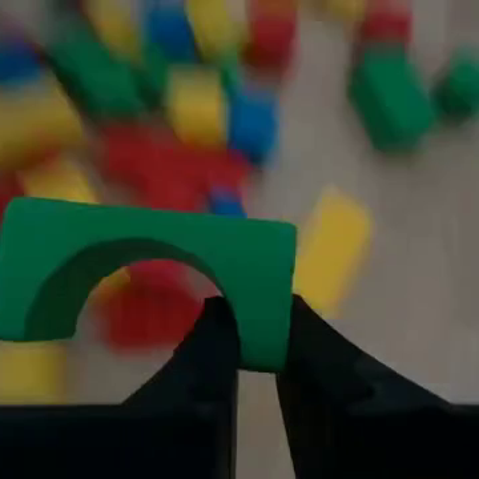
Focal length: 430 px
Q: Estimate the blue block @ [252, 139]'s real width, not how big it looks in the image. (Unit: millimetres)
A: 30
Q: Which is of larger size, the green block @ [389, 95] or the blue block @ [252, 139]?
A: green block
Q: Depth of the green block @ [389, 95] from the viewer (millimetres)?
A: 261
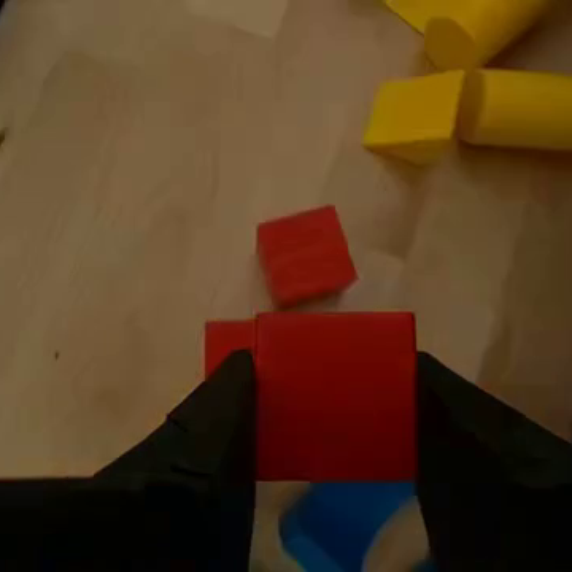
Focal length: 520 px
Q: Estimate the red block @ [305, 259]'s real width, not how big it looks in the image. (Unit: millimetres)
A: 32
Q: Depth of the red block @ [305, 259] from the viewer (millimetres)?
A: 192
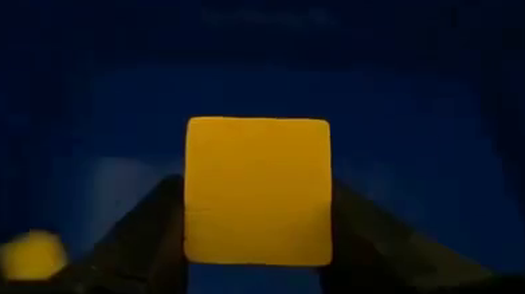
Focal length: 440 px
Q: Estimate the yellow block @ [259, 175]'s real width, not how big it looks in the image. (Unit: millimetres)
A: 30
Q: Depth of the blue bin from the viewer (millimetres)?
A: 395
